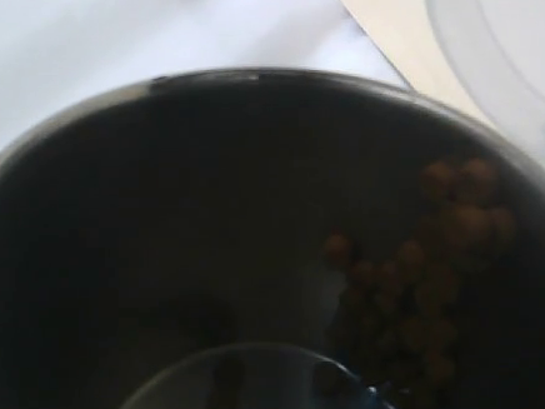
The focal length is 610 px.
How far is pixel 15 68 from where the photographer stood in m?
0.518

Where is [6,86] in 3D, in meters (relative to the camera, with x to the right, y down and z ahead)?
(-0.222, -0.098, 0.515)

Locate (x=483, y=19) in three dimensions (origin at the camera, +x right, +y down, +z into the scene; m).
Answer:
(0.043, -0.038, 0.125)

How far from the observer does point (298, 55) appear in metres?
0.529

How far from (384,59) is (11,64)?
317mm

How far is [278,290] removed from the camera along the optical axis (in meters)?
0.107

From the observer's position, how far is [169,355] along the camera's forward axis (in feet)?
0.399

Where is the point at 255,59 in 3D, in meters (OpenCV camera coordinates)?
(-0.015, -0.125, 0.527)

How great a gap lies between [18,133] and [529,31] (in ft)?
1.524

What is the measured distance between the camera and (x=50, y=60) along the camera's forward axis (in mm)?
520

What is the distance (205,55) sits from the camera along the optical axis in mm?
526

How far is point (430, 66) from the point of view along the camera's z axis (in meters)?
0.481

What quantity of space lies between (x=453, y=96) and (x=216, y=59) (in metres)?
0.199

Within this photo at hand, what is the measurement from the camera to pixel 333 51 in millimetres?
530

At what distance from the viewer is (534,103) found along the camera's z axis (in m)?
0.125
